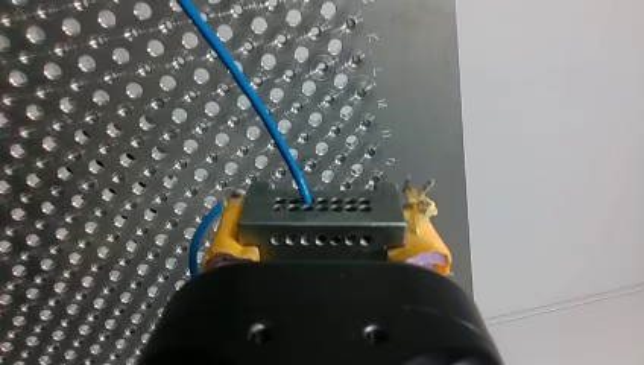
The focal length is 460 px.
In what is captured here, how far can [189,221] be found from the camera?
32.7cm

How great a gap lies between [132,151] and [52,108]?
0.052 m

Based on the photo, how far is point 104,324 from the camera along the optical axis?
1.129ft

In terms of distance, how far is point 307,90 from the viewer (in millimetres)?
305

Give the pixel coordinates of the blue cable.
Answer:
(248, 90)

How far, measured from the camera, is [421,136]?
1.069 ft

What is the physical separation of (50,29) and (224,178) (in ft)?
0.445

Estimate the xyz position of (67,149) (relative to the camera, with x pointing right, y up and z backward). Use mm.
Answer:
(-162, 29, -290)

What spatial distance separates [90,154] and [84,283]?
9.8 centimetres

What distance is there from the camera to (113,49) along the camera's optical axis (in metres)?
0.283

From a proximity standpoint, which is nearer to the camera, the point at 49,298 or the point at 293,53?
the point at 293,53

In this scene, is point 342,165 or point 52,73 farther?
point 342,165

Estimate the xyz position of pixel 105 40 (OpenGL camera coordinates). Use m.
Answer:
(-0.133, 0.095, -0.281)

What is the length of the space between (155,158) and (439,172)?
0.202 meters

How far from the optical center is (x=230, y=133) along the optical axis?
313 millimetres

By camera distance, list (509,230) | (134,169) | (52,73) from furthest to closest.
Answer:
(509,230)
(134,169)
(52,73)

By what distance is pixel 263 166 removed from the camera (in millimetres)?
325

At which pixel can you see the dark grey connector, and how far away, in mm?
[321,218], 126 mm

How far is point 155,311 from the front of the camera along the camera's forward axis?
34.2cm
